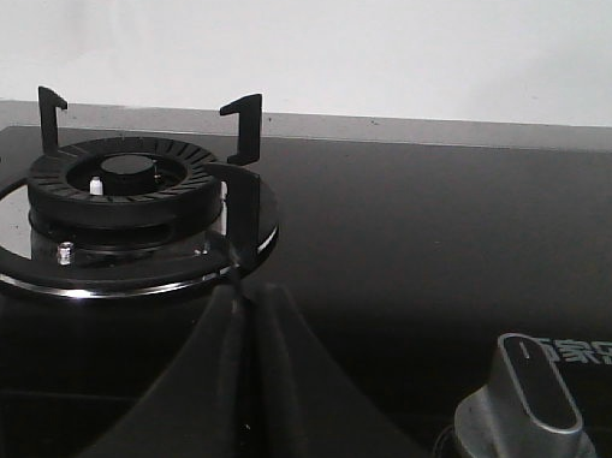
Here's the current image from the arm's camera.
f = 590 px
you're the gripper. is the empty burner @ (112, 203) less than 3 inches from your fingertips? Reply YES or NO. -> NO
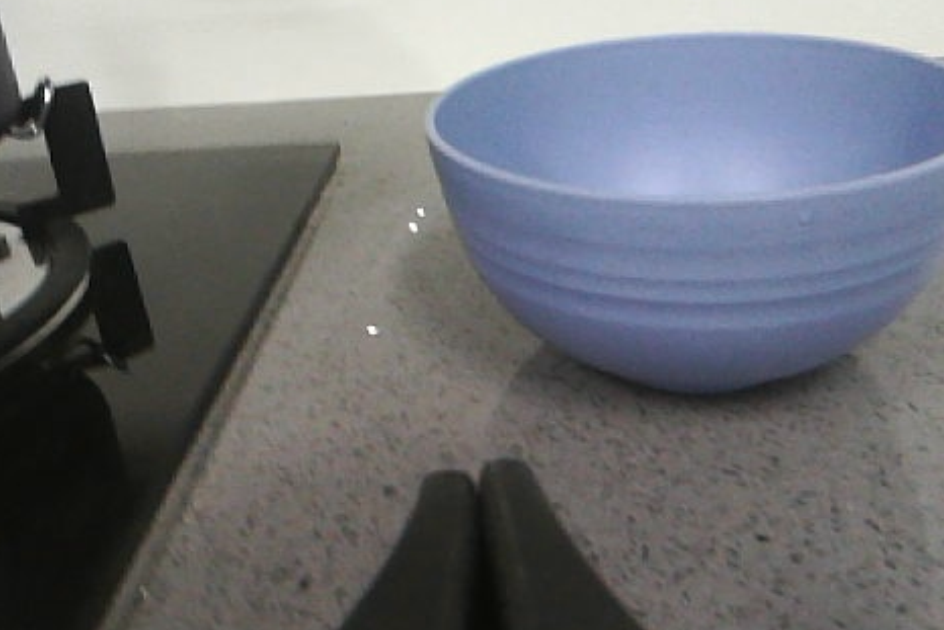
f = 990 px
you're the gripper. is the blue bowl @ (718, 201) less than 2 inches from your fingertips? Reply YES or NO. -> NO
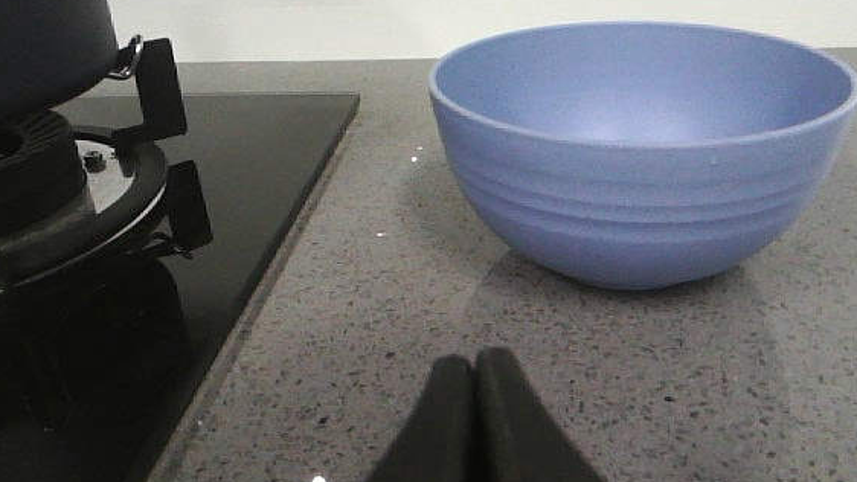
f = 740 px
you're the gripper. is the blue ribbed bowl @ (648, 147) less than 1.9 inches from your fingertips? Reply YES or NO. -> NO
